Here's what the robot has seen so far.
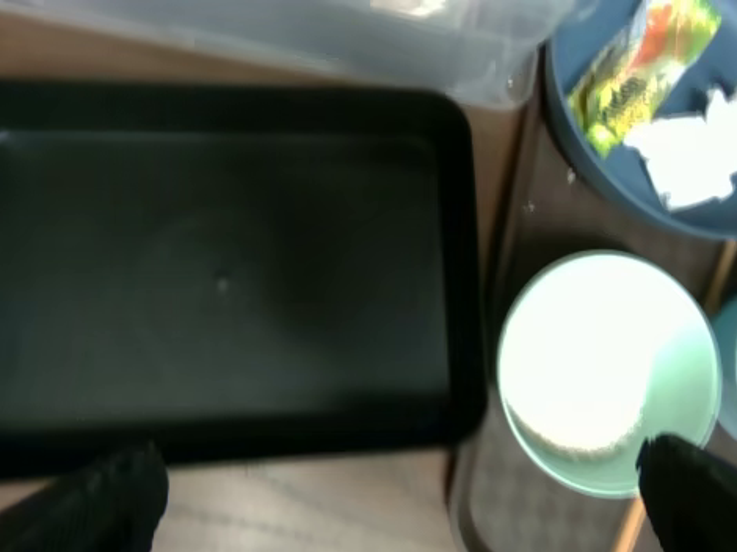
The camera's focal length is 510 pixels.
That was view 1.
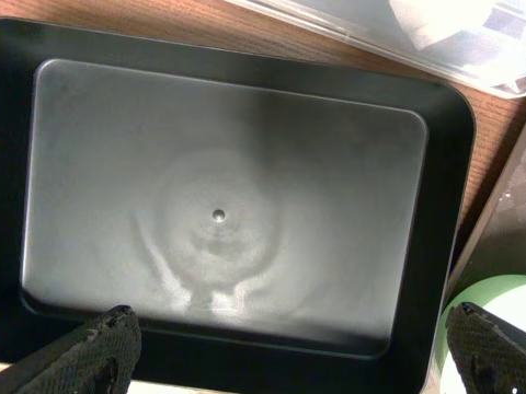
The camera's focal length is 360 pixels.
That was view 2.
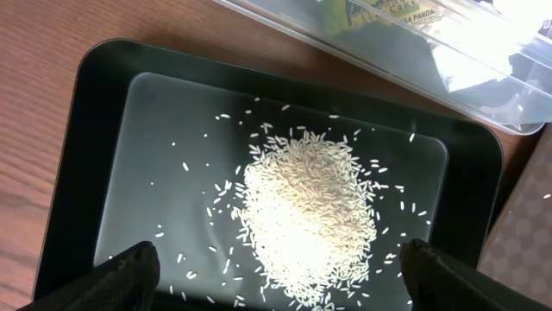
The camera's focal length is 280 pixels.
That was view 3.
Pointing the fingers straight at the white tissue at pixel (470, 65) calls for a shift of 13.1 cm right and 4.5 cm up.
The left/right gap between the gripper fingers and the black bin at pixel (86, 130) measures 12.2 cm left.
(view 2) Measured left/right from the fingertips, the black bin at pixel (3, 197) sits 17.3 cm left.
